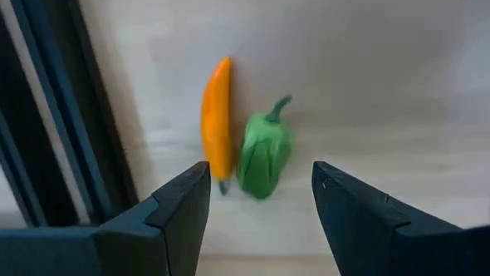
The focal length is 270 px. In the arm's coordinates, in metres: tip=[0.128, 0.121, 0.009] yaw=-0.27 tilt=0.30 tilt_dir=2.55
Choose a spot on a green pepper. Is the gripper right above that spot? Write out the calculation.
Green pepper: at (263, 153)
Where the gripper would land: (269, 166)
Gap right in the picture ≈ -0.003 m
Gap up in the picture ≈ 0.006 m
Picture right, in the arm's axes = (cos(yaw), sin(yaw)) = (cos(-0.27), sin(-0.27)) = (0.964, -0.267)
Picture up, in the arm's axes = (-sin(yaw), cos(yaw)) = (0.267, 0.964)
Move = gap right × picture right + gap up × picture up = -0.003 × (0.964, -0.267) + 0.006 × (0.267, 0.964) = (-0.001, 0.007) m
Target = tip + move = (0.128, 0.121) + (-0.001, 0.007) = (0.127, 0.128) m
Length of the move = √((-0.001)² + 0.007²) = 0.007 m
Lined up (within 0.02 m)? 0.007 < 0.02, so yes
